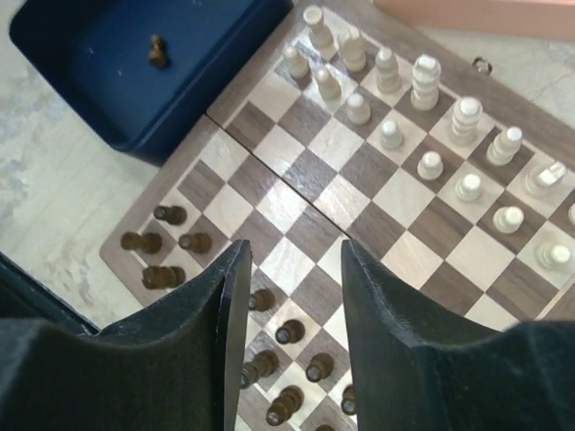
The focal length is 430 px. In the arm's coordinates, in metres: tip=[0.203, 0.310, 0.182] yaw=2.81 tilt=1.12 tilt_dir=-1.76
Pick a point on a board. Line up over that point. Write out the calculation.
Board: pixel (282, 177)
Spot straight below the gripper: (358, 269)
Error right in the image ≈ -0.053 m
Error up in the image ≈ 0.067 m
Image right, in the arm's axes = (cos(yaw), sin(yaw)) = (cos(2.81), sin(2.81)) = (-0.946, 0.326)
Image up, in the arm's axes = (-sin(yaw), cos(yaw)) = (-0.326, -0.946)
Move = error right × image right + error up × image up = -0.053 × (-0.946, 0.326) + 0.067 × (-0.326, -0.946) = (0.028, -0.081) m
Goal = tip + move = (0.203, 0.310) + (0.028, -0.081) = (0.231, 0.229) m
Distance to move = √(0.028² + (-0.081)²) = 0.086 m
Already lined up (within 0.02 m)? 0.086 ≥ 0.02, so no
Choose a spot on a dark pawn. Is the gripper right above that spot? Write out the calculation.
Dark pawn: pixel (285, 405)
Spot straight below the gripper: (358, 269)
Error right in the image ≈ -0.043 m
Error up in the image ≈ -0.083 m
Image right, in the arm's axes = (cos(yaw), sin(yaw)) = (cos(2.81), sin(2.81)) = (-0.946, 0.326)
Image up, in the arm's axes = (-sin(yaw), cos(yaw)) = (-0.326, -0.946)
Move = error right × image right + error up × image up = -0.043 × (-0.946, 0.326) + (-0.083) × (-0.326, -0.946) = (0.068, 0.065) m
Goal = tip + move = (0.203, 0.310) + (0.068, 0.065) = (0.271, 0.375) m
Distance to move = √(0.068² + 0.065²) = 0.094 m
Lined up (within 0.02 m)? 0.094 ≥ 0.02, so no
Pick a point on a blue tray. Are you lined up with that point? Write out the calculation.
Blue tray: pixel (213, 5)
Spot straight below the gripper: (358, 269)
Error right in the image ≈ -0.124 m
Error up in the image ≈ 0.235 m
Image right, in the arm's axes = (cos(yaw), sin(yaw)) = (cos(2.81), sin(2.81)) = (-0.946, 0.326)
Image up, in the arm's axes = (-sin(yaw), cos(yaw)) = (-0.326, -0.946)
Move = error right × image right + error up × image up = -0.124 × (-0.946, 0.326) + 0.235 × (-0.326, -0.946) = (0.041, -0.263) m
Goal = tip + move = (0.203, 0.310) + (0.041, -0.263) = (0.244, 0.047) m
Distance to move = √(0.041² + (-0.263)²) = 0.266 m
Lined up (within 0.02 m)? 0.266 ≥ 0.02, so no
